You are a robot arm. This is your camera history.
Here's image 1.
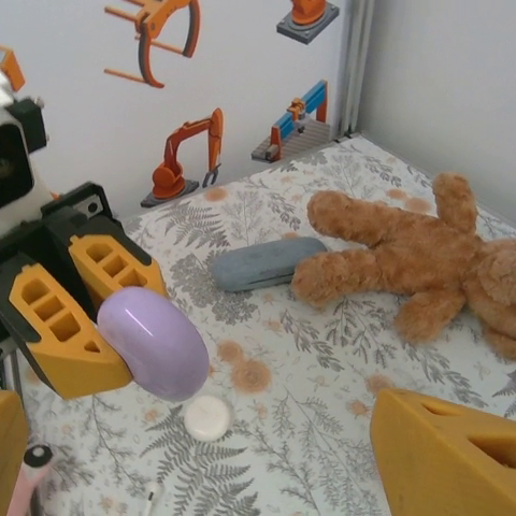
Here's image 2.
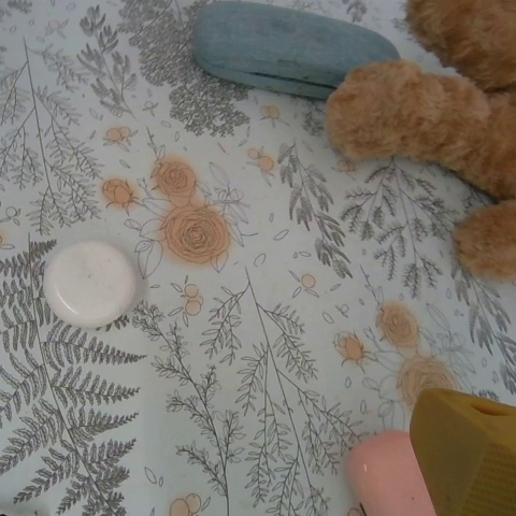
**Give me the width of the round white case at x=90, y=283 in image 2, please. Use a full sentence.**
The physical width of the round white case at x=90, y=283 in image 2 comes out to 4.8 cm.

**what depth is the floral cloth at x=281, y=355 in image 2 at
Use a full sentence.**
The camera depth at the floral cloth at x=281, y=355 in image 2 is 25.1 cm.

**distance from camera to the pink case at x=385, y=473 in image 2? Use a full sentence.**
The camera is separated from the pink case at x=385, y=473 in image 2 by 21.5 cm.

